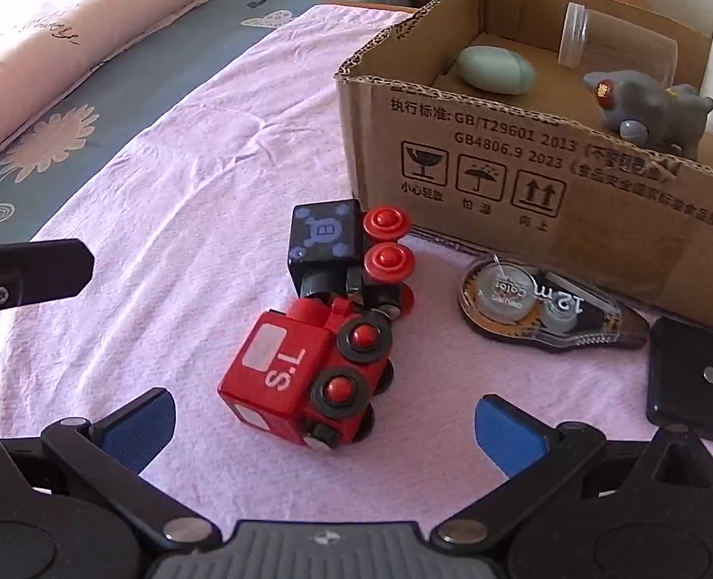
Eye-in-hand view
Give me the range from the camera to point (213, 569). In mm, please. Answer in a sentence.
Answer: Point (213, 569) lies at roughly 45mm from the camera.
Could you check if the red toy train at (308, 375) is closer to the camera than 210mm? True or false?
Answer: True.
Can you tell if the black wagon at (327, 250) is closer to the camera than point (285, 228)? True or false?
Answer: True.
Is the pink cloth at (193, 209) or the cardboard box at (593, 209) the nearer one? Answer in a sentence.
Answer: Checking the pink cloth at (193, 209) against the cardboard box at (593, 209), the one with less depth is the cardboard box.
